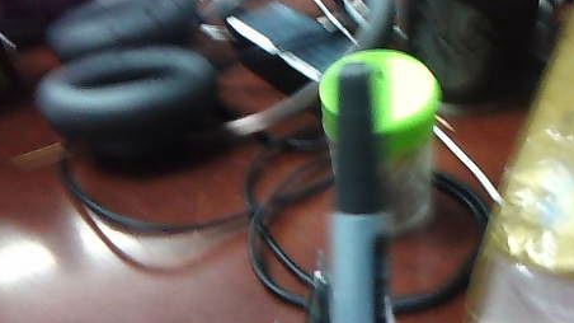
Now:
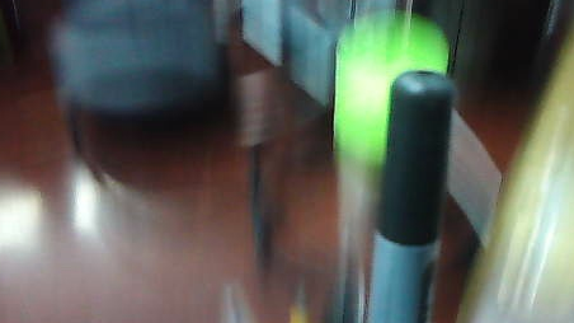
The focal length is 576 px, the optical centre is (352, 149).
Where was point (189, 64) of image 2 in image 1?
[177, 96]
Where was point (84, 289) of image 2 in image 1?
out of view
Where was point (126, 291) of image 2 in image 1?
out of view
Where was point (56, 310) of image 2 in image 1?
out of view
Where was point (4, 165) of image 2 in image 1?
out of view
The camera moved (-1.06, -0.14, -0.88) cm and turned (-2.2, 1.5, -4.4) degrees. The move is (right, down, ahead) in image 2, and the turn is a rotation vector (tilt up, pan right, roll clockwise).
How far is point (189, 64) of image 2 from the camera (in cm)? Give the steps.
Match in image 1: (177, 96)
Lens distortion: small
Corrected for the turn = (177, 96) rotated by (2.2, -1.5, 4.4) degrees = (165, 59)
Disparity in x = 165 - 189 = -24 px
Pixels from centre = 165 - 352 = -187 px
Depth = (focal length · move right - pixels from centre · move ahead) / disparity = (576 · (-1.06) - (-187) · (-0.88)) / (-24) = (-610.56 - 164.56) / (-24) = -775.12 / (-24) = 32.3 cm
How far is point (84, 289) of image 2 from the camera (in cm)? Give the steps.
Match in image 1: out of view, so can't triangulate
Estimated depth ≈ 27.8 cm
